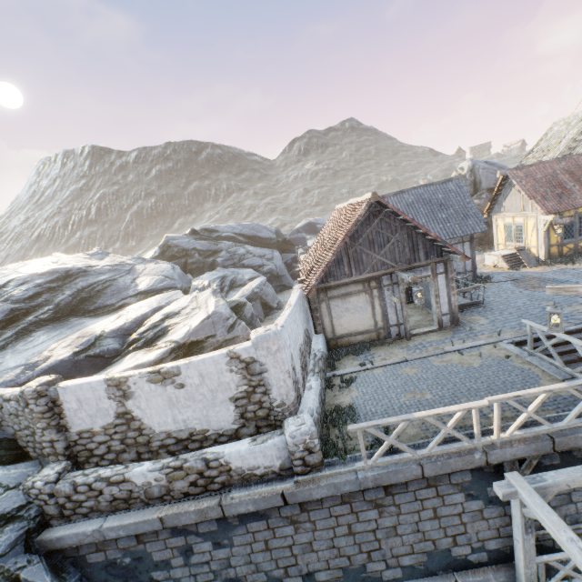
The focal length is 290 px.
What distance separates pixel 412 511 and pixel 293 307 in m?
6.16

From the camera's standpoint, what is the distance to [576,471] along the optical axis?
5.77 meters

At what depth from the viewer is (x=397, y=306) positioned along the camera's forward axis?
1198 centimetres

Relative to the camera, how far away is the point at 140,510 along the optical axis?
22.6 ft

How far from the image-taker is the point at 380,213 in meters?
10.9

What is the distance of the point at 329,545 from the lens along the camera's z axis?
22.4 ft

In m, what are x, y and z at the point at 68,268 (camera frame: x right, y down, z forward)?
(-13.87, -1.39, 18.16)

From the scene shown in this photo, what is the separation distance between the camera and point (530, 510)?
17.7 feet

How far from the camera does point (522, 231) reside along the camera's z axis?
18344 mm

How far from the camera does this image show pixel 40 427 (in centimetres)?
746

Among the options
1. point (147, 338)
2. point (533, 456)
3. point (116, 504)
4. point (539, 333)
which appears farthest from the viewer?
point (147, 338)

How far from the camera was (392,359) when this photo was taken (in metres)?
10.7

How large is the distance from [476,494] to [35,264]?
25.3m

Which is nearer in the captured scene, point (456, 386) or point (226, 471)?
point (226, 471)

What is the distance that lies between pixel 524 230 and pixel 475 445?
17.3m

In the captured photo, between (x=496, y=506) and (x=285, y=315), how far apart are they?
685 centimetres

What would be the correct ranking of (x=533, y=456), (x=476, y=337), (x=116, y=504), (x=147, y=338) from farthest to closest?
(x=147, y=338) > (x=476, y=337) > (x=116, y=504) > (x=533, y=456)

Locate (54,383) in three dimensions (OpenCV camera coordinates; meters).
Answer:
(-6.15, 2.40, 7.55)

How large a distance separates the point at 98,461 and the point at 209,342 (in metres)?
4.75

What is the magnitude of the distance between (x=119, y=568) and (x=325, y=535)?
5031 millimetres

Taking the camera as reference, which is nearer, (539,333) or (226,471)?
(226,471)

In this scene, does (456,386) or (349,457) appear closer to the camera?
(349,457)

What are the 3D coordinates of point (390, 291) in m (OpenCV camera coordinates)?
(3.93, 0.02, 11.48)
